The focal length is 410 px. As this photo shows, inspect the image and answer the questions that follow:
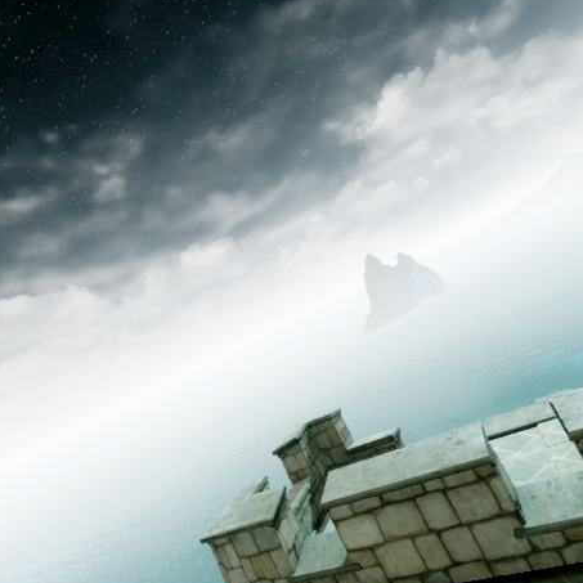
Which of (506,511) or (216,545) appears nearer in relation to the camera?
(506,511)

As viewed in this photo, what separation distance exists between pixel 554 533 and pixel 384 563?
1.95 m

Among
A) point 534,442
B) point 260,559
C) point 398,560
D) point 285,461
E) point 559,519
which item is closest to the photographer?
point 559,519

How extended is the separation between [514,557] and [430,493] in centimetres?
98

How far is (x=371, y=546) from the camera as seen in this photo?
556 centimetres

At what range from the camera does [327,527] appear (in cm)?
793

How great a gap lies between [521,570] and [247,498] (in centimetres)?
370

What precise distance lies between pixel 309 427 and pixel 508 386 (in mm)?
81885

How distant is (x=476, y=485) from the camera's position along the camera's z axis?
4.99 m

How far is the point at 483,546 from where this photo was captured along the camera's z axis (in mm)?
5060

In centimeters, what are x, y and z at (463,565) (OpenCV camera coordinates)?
(193, 309, 518)

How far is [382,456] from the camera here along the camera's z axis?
232 inches

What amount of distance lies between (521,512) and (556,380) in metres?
80.2

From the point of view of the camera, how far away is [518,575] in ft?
16.2

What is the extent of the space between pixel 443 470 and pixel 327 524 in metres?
3.83

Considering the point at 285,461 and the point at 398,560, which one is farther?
the point at 285,461

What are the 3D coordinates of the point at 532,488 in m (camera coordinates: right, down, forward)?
(2.76, 2.25, 5.24)

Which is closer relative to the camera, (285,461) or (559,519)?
(559,519)

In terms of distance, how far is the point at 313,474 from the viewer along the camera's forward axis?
28.9ft

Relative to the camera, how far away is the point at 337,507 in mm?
5644

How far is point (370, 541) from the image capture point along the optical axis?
5546 millimetres

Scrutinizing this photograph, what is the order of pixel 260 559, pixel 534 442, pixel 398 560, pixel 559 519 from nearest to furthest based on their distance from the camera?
pixel 559 519 < pixel 398 560 < pixel 260 559 < pixel 534 442

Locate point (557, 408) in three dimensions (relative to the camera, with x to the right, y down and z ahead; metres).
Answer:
(2.93, 1.27, 4.94)
